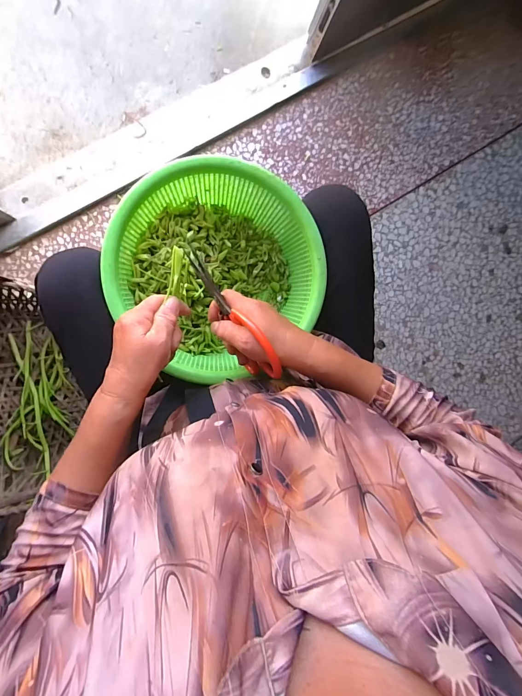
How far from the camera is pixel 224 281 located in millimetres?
495

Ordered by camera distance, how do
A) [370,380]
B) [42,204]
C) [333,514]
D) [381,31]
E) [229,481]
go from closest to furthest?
[333,514] < [229,481] < [370,380] < [42,204] < [381,31]

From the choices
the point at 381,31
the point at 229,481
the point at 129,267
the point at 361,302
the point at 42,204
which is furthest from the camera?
the point at 381,31

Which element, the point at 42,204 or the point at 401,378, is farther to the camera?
the point at 42,204

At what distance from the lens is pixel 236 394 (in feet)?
1.294

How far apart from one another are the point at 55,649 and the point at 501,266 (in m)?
1.239

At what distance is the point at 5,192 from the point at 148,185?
0.595 m

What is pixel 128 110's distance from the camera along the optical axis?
80.3 centimetres

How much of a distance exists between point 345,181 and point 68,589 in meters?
0.970

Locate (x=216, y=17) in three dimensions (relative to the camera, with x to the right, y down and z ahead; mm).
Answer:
(-110, -819, 832)

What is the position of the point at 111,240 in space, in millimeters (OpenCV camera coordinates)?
(-181, -130, 406)

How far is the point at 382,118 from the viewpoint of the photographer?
0.898m

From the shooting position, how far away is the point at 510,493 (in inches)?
9.46

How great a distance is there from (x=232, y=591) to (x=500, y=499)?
193 millimetres

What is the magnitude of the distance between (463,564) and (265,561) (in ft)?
0.388

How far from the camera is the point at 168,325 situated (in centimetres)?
35.0

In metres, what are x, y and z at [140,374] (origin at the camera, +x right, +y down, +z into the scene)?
(-0.118, 0.026, 0.327)

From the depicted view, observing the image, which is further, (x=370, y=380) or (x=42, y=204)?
(x=42, y=204)

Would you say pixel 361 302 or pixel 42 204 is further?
pixel 42 204

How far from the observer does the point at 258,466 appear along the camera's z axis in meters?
0.263

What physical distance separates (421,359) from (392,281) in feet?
0.819

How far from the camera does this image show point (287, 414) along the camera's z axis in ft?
1.005

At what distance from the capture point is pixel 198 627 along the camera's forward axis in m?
0.186
